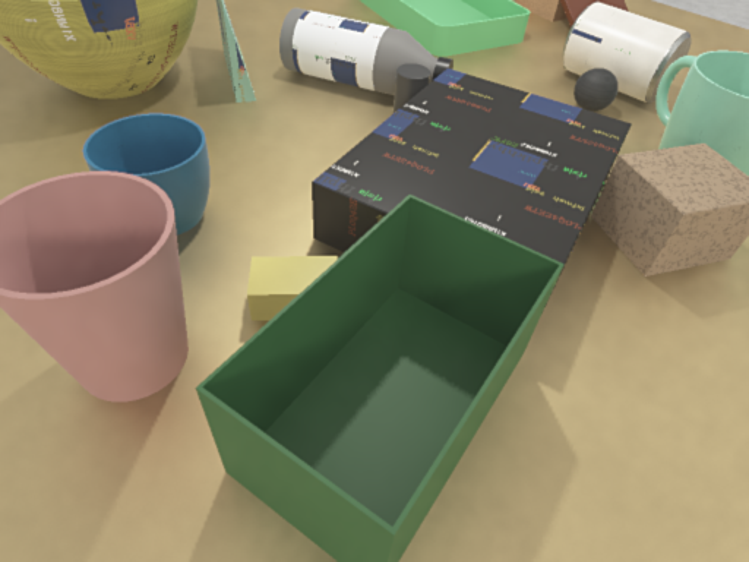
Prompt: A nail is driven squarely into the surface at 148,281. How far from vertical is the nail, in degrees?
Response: 82°.

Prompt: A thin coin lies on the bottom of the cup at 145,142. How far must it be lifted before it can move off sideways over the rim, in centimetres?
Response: 6.0 cm.

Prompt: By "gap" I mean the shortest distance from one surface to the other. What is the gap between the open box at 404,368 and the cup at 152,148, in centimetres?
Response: 14.3 cm.

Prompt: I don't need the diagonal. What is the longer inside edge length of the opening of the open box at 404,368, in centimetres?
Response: 15.8 cm.

